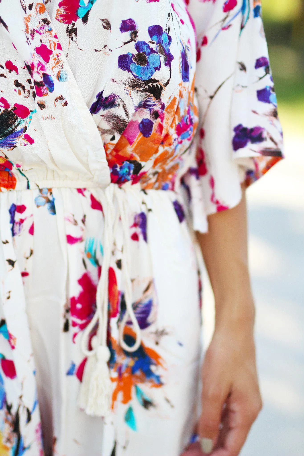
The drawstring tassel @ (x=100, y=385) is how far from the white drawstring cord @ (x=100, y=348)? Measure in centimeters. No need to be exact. 5cm.
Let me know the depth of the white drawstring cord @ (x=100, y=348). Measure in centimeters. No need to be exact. 88cm.
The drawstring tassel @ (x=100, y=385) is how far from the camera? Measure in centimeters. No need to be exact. 87cm.
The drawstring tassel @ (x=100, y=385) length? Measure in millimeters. 95mm.
